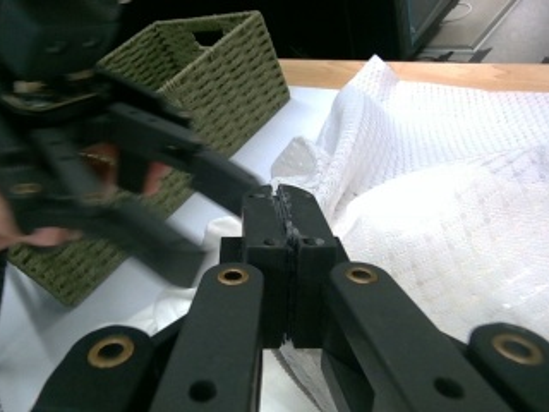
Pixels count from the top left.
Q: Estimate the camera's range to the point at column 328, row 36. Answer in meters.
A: 1.444 m.
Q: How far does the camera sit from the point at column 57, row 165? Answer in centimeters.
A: Roughly 13.9 cm from the viewpoint.
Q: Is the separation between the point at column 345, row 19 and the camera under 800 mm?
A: No
